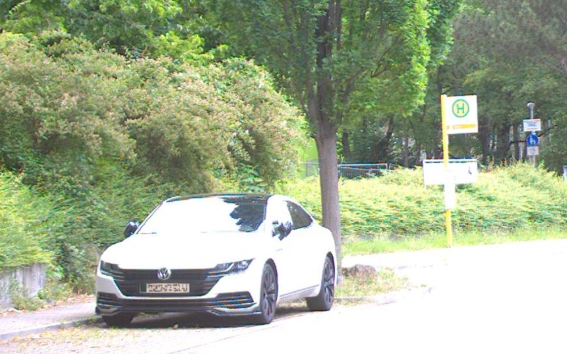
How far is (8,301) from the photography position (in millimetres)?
25440

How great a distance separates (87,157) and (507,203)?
26172 millimetres

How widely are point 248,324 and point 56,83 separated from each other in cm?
808

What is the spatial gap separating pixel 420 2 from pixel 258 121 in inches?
324

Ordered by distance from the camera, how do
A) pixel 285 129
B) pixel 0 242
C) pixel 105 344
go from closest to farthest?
pixel 105 344 → pixel 0 242 → pixel 285 129

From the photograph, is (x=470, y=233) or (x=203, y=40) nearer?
(x=203, y=40)

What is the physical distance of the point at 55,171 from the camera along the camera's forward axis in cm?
3091

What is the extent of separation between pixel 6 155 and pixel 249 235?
7673mm

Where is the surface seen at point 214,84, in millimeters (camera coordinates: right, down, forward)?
(-1055, -1398, 34677)

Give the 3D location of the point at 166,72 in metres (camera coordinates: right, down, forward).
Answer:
(-1.80, -1.59, 34.92)

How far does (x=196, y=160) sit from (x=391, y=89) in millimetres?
5593

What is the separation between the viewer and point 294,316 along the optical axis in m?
25.1

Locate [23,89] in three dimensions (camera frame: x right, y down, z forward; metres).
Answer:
(-3.52, -1.18, 30.91)

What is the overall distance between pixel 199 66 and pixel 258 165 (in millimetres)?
2191

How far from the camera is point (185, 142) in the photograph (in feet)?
110

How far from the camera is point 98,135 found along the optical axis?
3078cm

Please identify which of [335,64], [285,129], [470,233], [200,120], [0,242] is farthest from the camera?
[470,233]

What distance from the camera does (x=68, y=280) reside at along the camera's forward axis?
27.5 m

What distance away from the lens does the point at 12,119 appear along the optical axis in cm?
3117

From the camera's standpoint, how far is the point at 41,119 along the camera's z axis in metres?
31.3

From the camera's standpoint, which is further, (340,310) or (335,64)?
(335,64)

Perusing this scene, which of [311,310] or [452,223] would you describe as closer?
[311,310]

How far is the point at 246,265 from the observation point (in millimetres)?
23667
